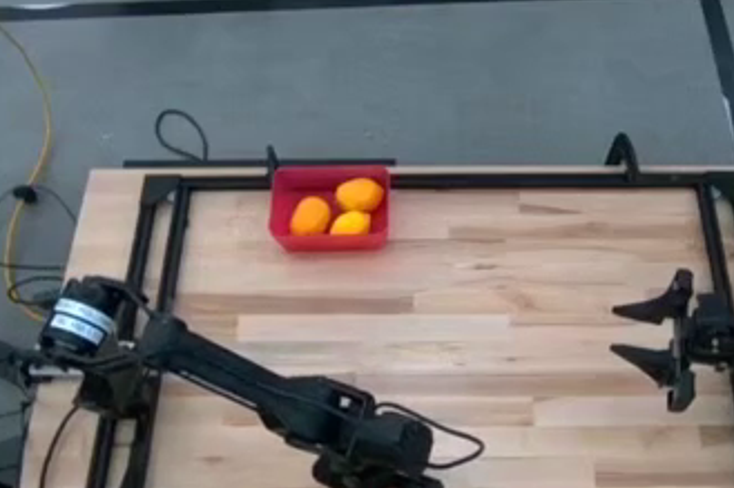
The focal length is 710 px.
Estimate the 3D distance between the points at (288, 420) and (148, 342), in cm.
16.5
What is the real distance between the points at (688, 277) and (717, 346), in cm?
12.3
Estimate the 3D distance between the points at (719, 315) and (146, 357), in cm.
61.7
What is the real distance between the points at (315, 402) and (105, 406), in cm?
32.9
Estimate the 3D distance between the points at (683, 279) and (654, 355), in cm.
11.3
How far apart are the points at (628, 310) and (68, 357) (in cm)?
64.8
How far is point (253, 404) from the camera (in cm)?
73.1
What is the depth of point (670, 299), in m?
0.894
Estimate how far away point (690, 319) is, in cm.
89.0
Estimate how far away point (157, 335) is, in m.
0.674
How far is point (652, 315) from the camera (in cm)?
92.7
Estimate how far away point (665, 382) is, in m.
0.866
